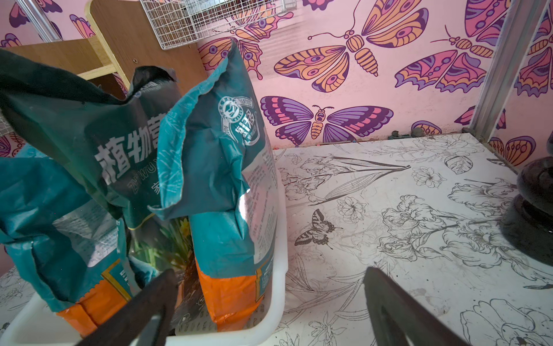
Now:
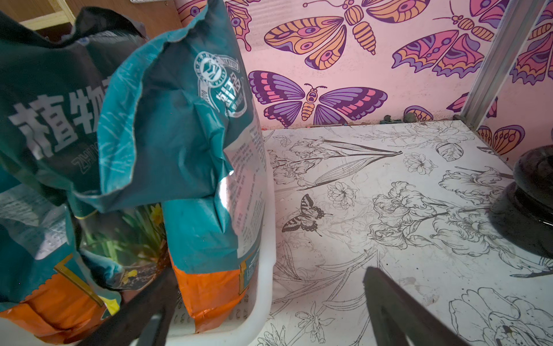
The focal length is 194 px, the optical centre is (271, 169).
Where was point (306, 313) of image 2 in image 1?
[319, 322]
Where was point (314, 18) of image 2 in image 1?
[319, 48]
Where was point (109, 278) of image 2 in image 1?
[147, 282]
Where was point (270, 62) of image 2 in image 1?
[280, 88]
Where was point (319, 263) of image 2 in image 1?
[331, 275]
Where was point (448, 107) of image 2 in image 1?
[456, 121]
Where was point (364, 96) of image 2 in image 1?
[371, 114]
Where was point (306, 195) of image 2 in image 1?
[317, 210]
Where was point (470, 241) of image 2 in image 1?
[481, 252]
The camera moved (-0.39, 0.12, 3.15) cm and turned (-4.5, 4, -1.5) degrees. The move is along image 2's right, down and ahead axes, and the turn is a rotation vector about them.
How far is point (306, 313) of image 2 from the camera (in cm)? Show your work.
In image 1: (319, 322)
Lens distortion: small, but non-square pixels can throw off triangulation
Depth by eye ≈ 24.6 cm
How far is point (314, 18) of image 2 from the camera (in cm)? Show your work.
In image 1: (319, 48)
Lens distortion: small, but non-square pixels can throw off triangulation
Depth by eye ≈ 45.1 cm
